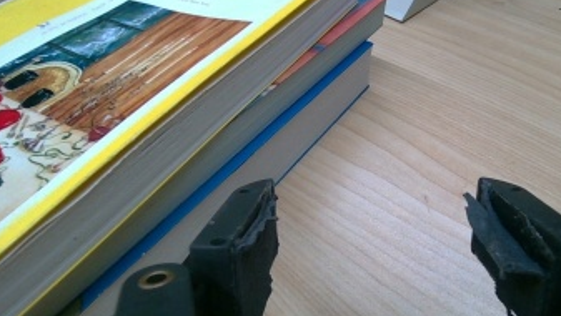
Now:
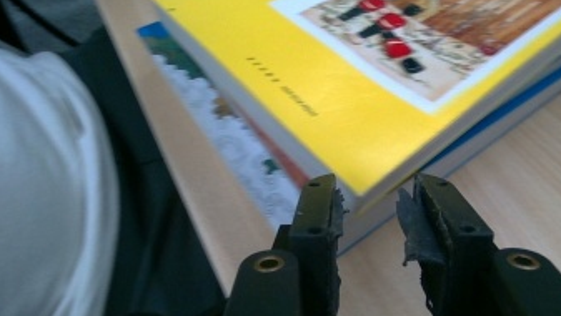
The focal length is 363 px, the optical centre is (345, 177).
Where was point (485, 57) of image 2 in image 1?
[86, 145]
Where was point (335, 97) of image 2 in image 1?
out of view
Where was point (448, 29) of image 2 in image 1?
[69, 113]
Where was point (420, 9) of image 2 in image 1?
[51, 93]
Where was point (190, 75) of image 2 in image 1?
out of view
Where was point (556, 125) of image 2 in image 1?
[328, 162]
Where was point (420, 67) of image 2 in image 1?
out of view
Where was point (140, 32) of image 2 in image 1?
out of view
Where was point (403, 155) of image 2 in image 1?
out of view
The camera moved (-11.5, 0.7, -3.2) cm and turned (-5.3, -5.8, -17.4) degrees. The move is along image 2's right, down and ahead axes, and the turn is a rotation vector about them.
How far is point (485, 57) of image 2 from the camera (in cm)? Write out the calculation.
Match in image 1: (86, 145)
Lens distortion: small
Corrected for the turn = (86, 145) rotated by (5.3, 5.8, 17.4) degrees = (158, 46)
Disparity in x = 158 - 485 = -327 px
Pixels from centre = 158 - 345 = -187 px
Depth = (focal length * move right - pixels from centre * move ahead) / disparity = (363 * (-11.5) - (-187) * (-3.2)) / (-327) = (-4174.5 - 598.4) / (-327) = -4772.9 / (-327) = 14.6 cm
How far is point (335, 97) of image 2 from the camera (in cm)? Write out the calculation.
Match in image 1: out of view, so can't triangulate
Depth: about 13.6 cm
